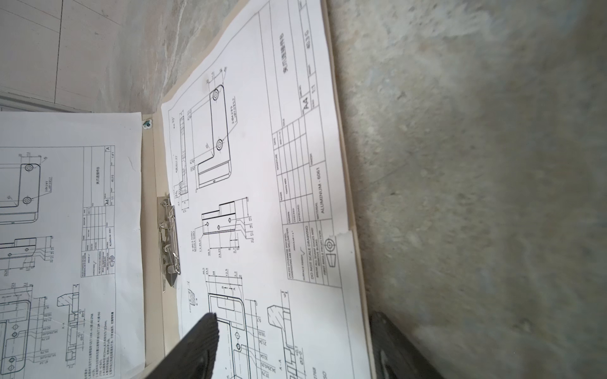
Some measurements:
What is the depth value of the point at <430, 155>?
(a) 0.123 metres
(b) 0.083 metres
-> b
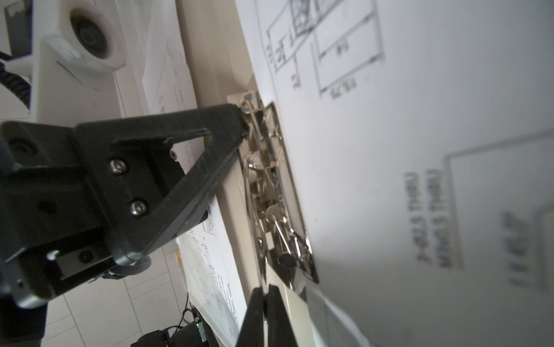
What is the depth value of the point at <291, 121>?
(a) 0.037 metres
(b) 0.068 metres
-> b
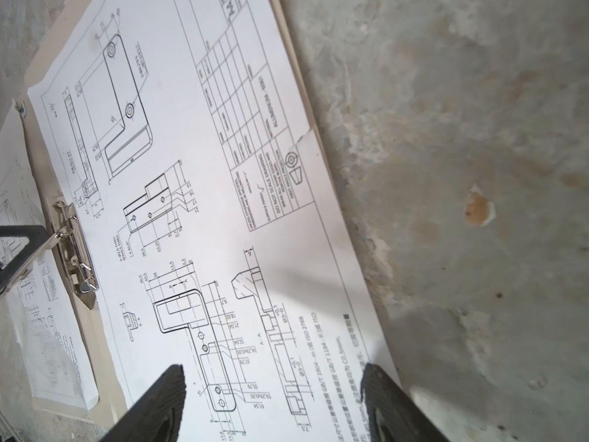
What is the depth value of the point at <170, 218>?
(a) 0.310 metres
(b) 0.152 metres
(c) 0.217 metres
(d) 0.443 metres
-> b
